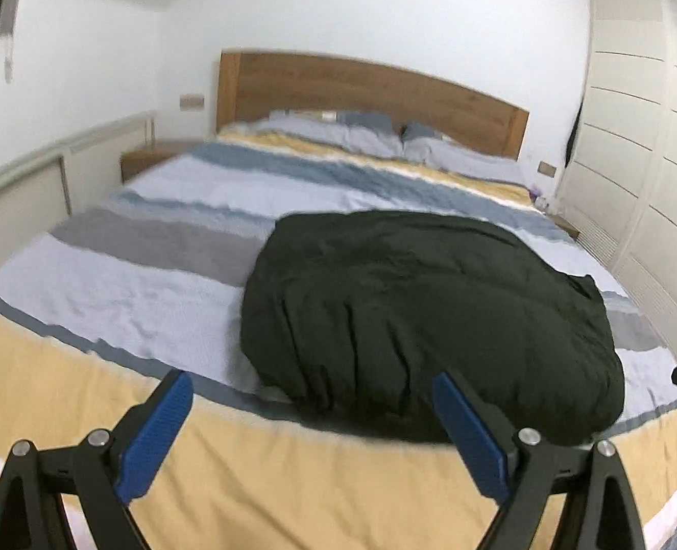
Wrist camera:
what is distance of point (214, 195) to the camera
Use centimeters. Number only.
69.4
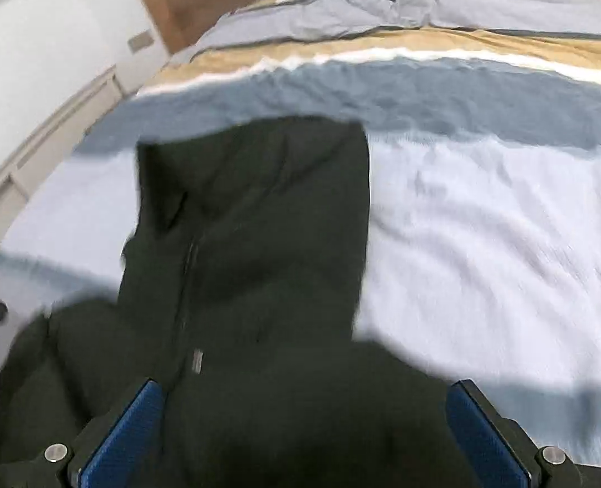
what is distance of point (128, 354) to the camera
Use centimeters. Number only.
27.6
